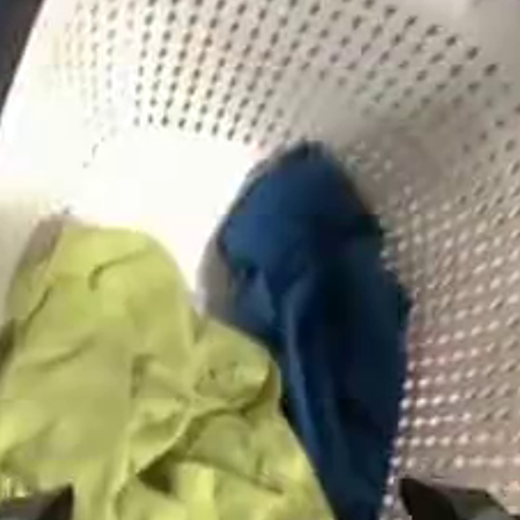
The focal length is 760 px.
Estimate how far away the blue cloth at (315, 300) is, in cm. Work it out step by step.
True size ≈ 25.4 cm
Opposite edges: (262, 167), (388, 481)
Size in the image = √((388 − 262)² + (481 − 167)²) = 338 px
Distance = focal length × true size ÷ size in the image = 760 × 25.4 ÷ 338 = 57.1 cm
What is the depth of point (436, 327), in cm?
52.0
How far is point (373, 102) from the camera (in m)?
0.514
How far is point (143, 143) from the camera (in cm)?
56.2
